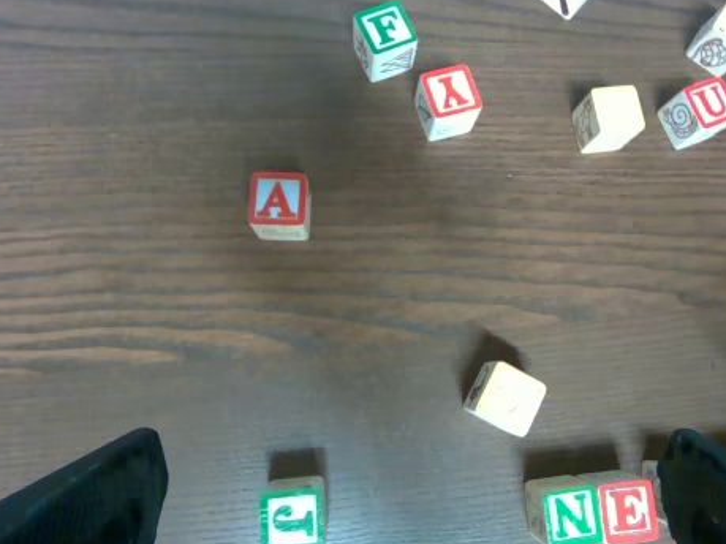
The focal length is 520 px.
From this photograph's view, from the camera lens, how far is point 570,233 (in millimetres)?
315

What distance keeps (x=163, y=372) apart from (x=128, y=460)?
21.7 cm

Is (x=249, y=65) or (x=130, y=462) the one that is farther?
(x=249, y=65)

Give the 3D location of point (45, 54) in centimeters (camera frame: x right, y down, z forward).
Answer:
(-19.3, -13.3, 33.1)

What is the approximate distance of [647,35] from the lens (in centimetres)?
34.6

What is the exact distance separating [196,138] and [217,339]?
12.3cm

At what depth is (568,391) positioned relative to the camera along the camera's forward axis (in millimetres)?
295

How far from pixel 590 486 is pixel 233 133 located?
11.29 inches

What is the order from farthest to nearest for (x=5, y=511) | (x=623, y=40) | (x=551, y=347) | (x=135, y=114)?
(x=623, y=40) → (x=135, y=114) → (x=551, y=347) → (x=5, y=511)

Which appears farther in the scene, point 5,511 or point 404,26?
point 404,26

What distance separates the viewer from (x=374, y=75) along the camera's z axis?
1.066 feet

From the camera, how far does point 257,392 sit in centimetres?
29.1

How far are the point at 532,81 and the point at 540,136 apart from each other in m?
0.04

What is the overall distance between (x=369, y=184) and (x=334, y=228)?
0.116ft

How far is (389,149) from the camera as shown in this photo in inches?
12.73

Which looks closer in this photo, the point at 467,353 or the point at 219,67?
the point at 467,353

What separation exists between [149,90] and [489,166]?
0.708ft

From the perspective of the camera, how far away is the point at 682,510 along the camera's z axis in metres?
0.08

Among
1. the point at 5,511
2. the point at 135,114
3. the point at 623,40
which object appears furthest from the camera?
the point at 623,40

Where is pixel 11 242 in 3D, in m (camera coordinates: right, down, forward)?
(-0.197, -0.016, 0.306)

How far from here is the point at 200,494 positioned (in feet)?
0.92

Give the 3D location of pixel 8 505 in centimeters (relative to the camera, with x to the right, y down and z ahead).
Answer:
(-4.6, 3.0, 7.0)

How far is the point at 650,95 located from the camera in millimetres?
336
